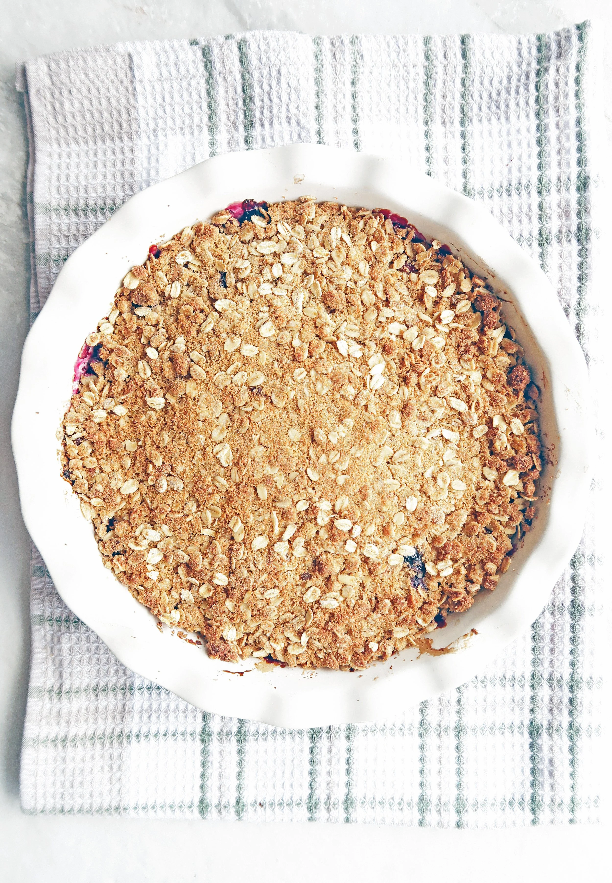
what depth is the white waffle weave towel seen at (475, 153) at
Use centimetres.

around 42.4 centimetres

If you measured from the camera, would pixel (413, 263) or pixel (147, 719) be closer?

pixel (413, 263)

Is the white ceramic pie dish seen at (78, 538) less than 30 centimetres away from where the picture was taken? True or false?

false

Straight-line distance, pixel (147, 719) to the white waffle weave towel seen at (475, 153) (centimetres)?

around 36.0 centimetres

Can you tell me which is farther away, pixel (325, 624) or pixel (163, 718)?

pixel (163, 718)

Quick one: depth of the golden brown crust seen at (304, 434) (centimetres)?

around 34.5 centimetres

